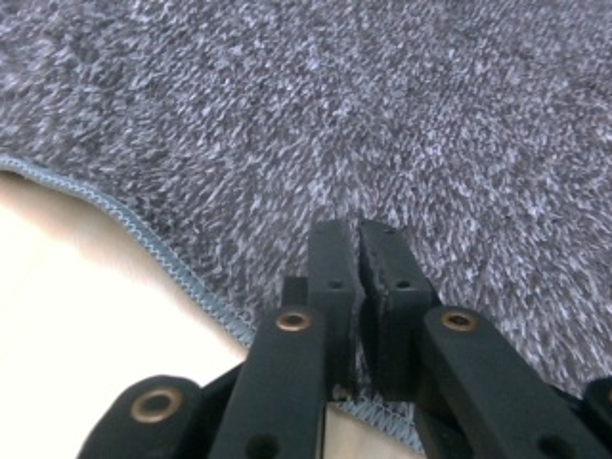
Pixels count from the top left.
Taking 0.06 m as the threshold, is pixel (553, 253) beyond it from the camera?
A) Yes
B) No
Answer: A
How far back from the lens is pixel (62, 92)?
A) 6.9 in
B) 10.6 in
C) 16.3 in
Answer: A
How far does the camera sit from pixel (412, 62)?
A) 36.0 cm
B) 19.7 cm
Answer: B
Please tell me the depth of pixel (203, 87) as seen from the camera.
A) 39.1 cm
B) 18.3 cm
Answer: B
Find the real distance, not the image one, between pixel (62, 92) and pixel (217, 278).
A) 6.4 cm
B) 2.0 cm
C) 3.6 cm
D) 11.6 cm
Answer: D
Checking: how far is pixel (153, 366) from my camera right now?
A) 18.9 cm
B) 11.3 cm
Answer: B
